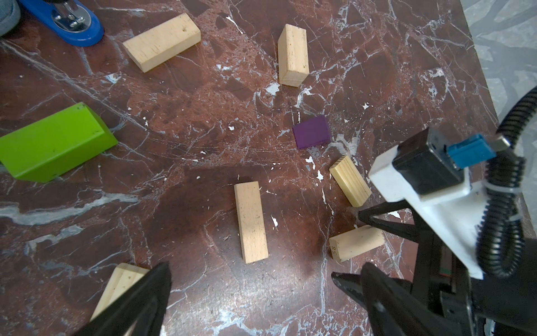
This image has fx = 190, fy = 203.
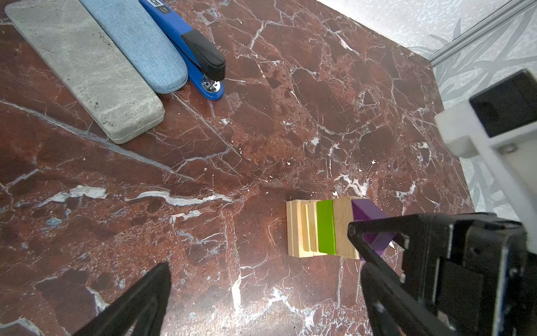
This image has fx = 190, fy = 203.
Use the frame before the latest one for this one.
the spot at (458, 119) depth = 383 millimeters
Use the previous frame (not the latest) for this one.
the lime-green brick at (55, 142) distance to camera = 142 millimeters
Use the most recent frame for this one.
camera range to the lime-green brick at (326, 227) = 235 millimeters
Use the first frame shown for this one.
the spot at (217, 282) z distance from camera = 189 millimeters
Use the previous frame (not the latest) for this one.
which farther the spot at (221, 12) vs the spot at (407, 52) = the spot at (407, 52)
